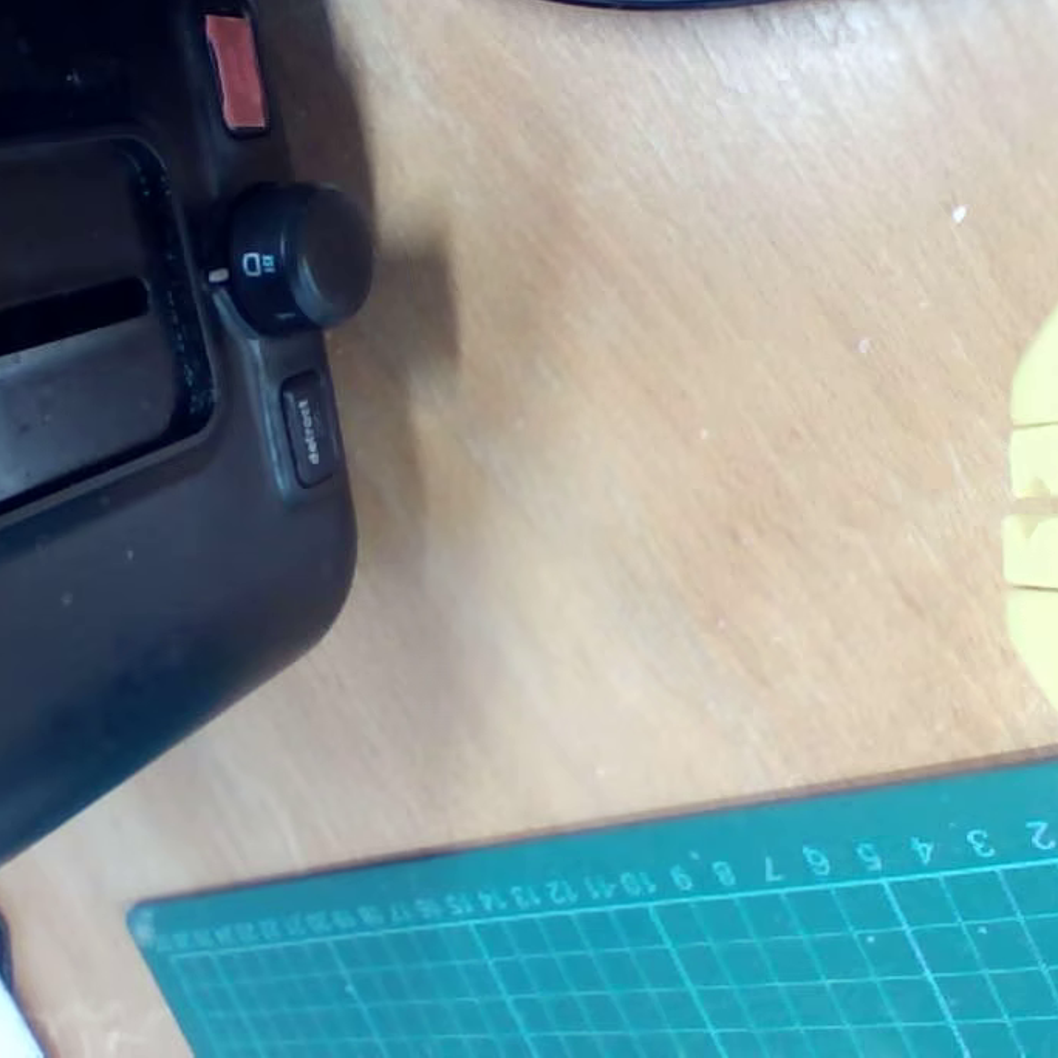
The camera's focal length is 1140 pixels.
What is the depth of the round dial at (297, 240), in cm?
27.3
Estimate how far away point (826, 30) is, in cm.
25.8
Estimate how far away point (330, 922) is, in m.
0.45
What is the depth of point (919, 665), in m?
0.29
